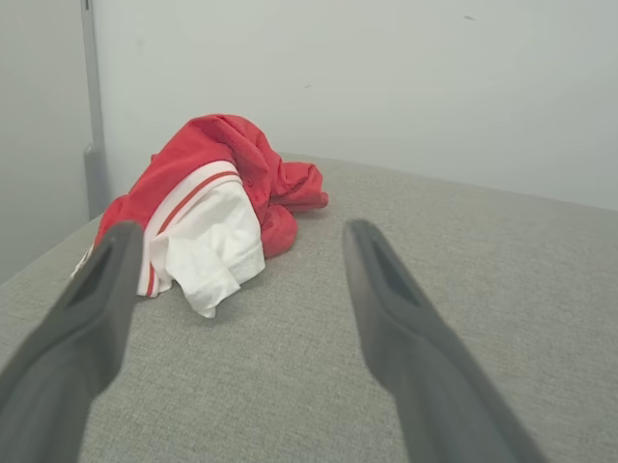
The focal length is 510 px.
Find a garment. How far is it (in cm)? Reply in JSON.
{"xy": [215, 197], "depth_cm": 35.0}
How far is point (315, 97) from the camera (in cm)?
77.4
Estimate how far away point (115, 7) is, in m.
0.85
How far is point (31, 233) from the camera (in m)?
0.86
